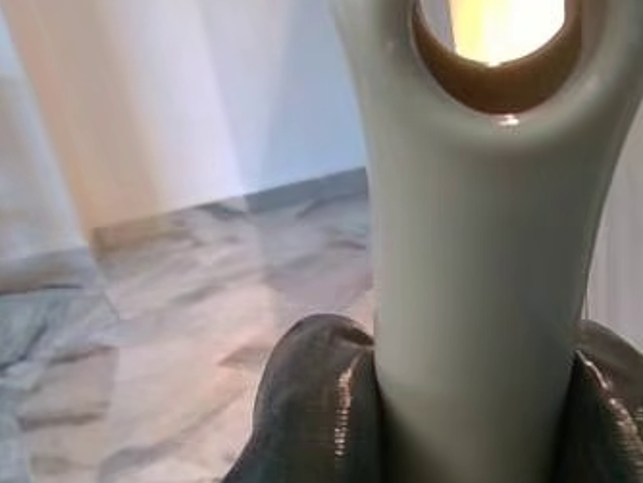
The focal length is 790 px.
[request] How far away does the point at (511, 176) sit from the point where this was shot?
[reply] About 6.3cm.
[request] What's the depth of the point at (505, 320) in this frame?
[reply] About 6.9cm.
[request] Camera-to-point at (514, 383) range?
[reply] That's 7.2cm.
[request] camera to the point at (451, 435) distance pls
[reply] Close to 7.4cm.
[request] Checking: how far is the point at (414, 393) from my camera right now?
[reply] I'd estimate 7.5cm.
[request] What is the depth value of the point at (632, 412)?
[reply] Somewhere near 7.2cm.
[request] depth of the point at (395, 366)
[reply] I'd say 7.6cm.
